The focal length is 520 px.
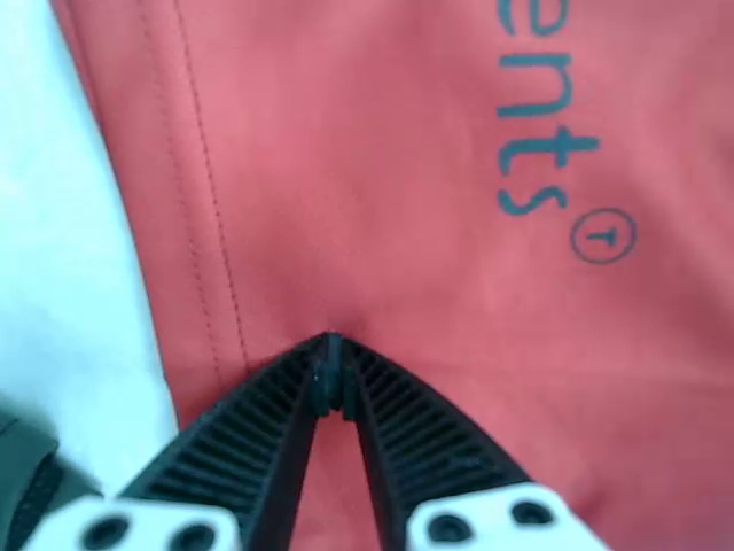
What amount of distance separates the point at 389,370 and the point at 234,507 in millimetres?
43

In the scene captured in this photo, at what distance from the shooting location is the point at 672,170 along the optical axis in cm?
12.4

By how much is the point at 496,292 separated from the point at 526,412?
0.035 meters

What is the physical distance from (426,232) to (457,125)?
0.084 feet

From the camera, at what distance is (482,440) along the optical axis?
0.297 ft

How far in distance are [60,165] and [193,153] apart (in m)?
0.032

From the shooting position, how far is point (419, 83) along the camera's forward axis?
117mm

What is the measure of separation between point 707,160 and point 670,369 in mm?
54

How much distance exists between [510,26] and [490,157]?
28 millimetres

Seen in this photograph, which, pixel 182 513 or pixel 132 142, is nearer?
pixel 182 513

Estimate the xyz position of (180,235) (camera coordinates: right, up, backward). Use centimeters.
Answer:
(-4.2, 0.9, -11.9)

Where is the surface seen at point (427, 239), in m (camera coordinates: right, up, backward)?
(0.015, 0.009, -0.125)

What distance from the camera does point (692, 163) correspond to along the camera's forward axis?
12.4 centimetres

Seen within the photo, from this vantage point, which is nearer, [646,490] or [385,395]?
[385,395]

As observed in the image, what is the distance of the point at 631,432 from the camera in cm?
14.0

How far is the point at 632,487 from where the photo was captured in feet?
0.473

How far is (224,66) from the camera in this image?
4.41 inches

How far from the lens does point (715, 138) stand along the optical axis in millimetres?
124

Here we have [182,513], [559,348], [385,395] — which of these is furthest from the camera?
[559,348]

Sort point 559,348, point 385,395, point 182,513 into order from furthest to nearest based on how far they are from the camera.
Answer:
point 559,348 → point 385,395 → point 182,513

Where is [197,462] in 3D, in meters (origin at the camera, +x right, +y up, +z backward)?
(-0.028, -0.031, -0.087)

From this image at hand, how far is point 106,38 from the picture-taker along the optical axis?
0.108 meters

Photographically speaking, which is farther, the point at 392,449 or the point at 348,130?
the point at 348,130
